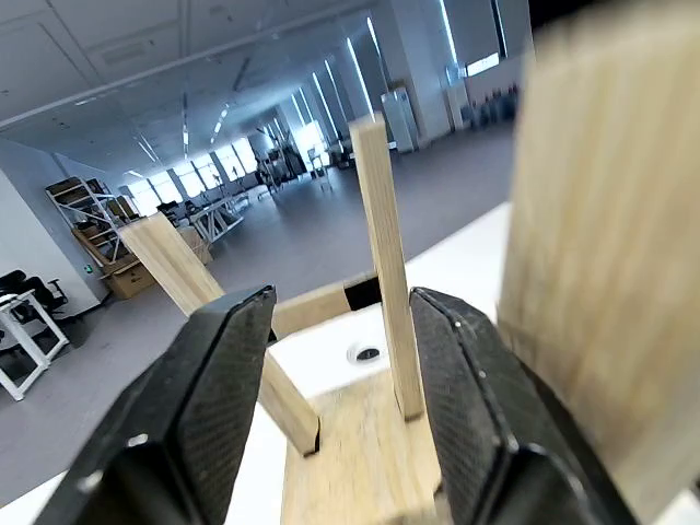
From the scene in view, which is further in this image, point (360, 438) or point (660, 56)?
point (360, 438)

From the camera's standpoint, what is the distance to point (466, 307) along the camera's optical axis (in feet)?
0.244

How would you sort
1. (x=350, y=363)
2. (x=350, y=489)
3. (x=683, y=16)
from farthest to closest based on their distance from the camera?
(x=350, y=363), (x=350, y=489), (x=683, y=16)

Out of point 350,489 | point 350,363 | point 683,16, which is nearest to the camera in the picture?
point 683,16

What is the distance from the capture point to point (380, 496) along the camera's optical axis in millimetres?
165

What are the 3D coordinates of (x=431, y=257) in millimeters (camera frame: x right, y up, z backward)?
(128, 38, -532)

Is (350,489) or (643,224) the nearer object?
(643,224)

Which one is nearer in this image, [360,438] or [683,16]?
[683,16]

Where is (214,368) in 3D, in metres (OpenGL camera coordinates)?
(-0.026, -0.017, -0.063)

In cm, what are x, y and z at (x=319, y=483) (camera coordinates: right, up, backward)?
(-1.7, -11.1, -18.1)

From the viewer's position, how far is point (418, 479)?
0.538 ft

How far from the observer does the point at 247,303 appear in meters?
0.082

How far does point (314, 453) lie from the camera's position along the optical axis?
7.82 inches

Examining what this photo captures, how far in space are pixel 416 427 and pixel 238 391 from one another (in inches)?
5.59

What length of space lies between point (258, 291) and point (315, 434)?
0.142 m

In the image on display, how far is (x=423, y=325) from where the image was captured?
0.275 feet

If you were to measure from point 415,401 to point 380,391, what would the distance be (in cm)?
3.3

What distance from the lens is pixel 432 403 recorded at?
0.259 ft

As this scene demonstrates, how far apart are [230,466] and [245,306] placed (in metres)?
0.034

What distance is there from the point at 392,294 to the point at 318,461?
0.356 feet

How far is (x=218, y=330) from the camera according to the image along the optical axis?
6.8 centimetres

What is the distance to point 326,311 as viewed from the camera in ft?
0.644

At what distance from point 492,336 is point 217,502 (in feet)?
0.208
